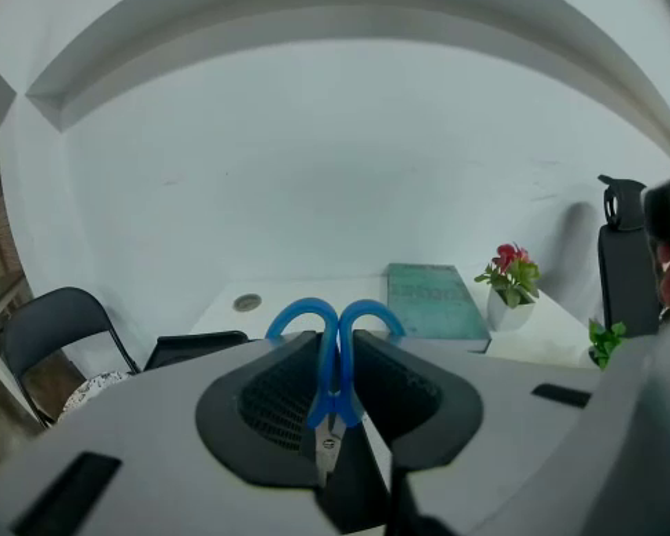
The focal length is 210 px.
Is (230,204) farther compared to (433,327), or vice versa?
(230,204)

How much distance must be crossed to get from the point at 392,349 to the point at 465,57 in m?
0.614

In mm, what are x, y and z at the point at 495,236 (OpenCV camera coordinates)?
(459, -76, 503)

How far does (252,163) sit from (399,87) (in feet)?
1.202

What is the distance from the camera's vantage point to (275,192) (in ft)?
1.447

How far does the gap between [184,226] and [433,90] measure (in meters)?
0.702

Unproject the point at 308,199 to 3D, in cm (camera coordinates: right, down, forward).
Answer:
(-6.2, -15.6, 45.1)

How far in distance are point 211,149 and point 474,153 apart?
2.072 feet

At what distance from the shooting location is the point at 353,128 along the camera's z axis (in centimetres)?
37.7

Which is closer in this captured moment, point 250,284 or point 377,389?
point 377,389

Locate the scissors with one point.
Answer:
(331, 379)

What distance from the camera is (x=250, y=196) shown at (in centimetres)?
44.4

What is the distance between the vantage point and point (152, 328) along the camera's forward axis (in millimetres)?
659

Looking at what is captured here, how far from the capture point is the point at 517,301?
28.1 centimetres

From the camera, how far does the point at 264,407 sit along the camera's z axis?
0.071 meters

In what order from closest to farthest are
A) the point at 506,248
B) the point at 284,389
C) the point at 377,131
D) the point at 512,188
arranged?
the point at 284,389, the point at 506,248, the point at 377,131, the point at 512,188

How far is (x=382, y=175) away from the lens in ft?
1.401

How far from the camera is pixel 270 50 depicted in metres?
0.284
